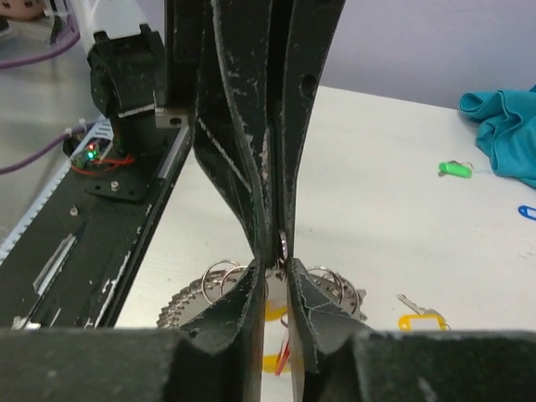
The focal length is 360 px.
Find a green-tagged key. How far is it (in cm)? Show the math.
Pixel: (461, 171)
Endpoints: (438, 166), (471, 172)
Size in pixels = sqrt((471 - 438)^2 + (172 - 166)^2) = 34 px
Actual size ≈ 4.9 cm
Distance from the camera = focal length * actual size / size in pixels = 360 * 4.9 / 34 = 51.9 cm
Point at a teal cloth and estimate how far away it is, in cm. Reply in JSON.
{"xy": [527, 138], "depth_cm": 53.8}
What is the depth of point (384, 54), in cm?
65.3
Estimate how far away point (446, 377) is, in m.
0.03
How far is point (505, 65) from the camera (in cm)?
64.8
